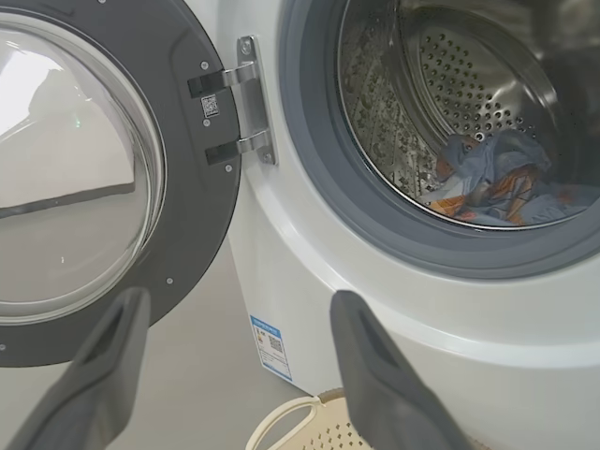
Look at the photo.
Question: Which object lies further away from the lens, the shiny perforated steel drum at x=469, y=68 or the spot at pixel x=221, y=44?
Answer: the shiny perforated steel drum at x=469, y=68

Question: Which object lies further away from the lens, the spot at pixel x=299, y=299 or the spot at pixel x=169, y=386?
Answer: the spot at pixel x=169, y=386

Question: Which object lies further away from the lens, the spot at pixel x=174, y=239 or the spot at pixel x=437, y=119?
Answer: the spot at pixel x=437, y=119

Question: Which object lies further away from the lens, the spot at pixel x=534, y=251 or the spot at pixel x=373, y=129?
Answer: the spot at pixel x=373, y=129

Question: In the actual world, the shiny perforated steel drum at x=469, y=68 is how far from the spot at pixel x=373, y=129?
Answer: around 5.7 inches

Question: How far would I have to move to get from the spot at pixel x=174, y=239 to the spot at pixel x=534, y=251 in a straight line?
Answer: around 13.2 inches

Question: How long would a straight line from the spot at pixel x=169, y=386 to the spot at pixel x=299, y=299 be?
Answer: around 12.4 inches

